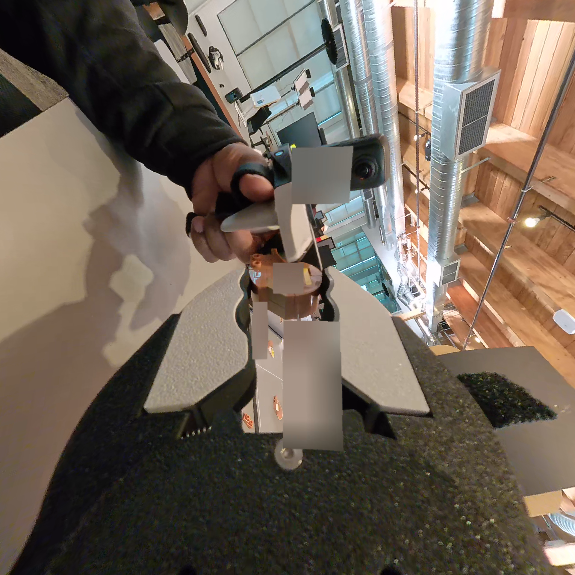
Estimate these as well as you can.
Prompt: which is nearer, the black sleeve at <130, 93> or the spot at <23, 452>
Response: the spot at <23, 452>

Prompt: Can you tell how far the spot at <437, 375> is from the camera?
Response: 7.1 cm

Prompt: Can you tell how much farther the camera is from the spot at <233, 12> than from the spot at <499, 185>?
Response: 126.4 cm

